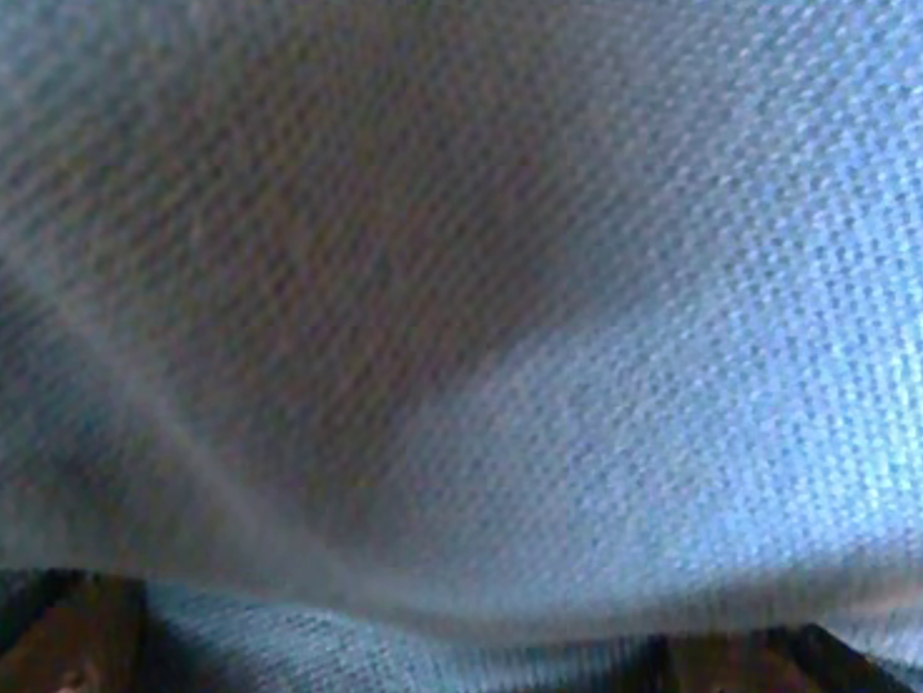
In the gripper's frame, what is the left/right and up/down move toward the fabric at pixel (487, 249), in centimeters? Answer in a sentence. You point straight at the fabric at pixel (487, 249) after moving 0.7 cm right and 4.8 cm up.
